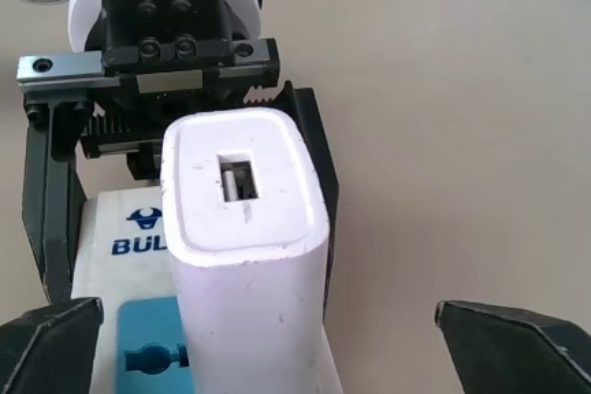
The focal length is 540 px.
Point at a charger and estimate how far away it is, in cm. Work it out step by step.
Pixel: (249, 279)
Endpoints: (174, 279), (328, 260)
Size in the image = sqrt((328 - 174)^2 + (279 - 260)^2) = 155 px
Real size ≈ 2.5 cm
Distance = focal length * real size / size in the image = 540 * 2.5 / 155 = 8.7 cm
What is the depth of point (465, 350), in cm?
9.2
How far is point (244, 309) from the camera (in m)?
0.089
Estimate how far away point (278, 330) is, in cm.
9.2
